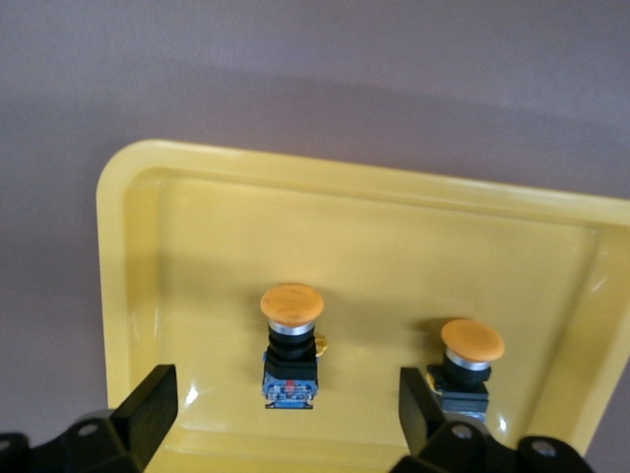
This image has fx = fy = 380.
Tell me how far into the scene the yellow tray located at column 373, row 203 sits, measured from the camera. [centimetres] 23.7 cm
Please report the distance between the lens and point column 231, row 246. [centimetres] 24.5 cm
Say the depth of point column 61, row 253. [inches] 9.6 in
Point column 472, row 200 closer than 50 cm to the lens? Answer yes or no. yes
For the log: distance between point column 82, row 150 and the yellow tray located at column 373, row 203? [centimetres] 17.8 cm
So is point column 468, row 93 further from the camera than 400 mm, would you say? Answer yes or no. no
